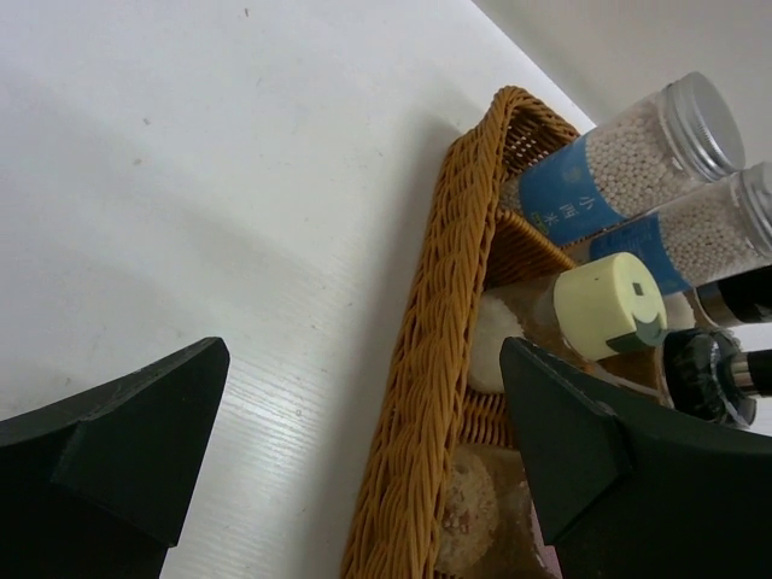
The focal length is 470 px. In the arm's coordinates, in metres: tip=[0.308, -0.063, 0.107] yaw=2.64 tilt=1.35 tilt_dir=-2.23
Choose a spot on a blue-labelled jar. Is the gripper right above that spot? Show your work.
Blue-labelled jar: pixel (677, 141)
Spot straight below the gripper: (250, 399)
Offset right in the picture: about 0.150 m
Offset up in the picture: about 0.121 m
Picture right, in the arm's axes = (cos(yaw), sin(yaw)) = (cos(2.64), sin(2.64)) = (-0.877, 0.481)
Picture up, in the arm's axes = (-sin(yaw), cos(yaw)) = (-0.481, -0.877)
Move = offset right * picture right + offset up * picture up = 0.150 * (-0.877, 0.481) + 0.121 * (-0.481, -0.877) = (-0.190, -0.034) m
Goal = tip + move = (0.308, -0.063) + (-0.190, -0.034) = (0.118, -0.097) m
Length of the move = sqrt((-0.190)^2 + (-0.034)^2) = 0.193 m
Lined up (within 0.02 m)? 0.193 >= 0.02, so no
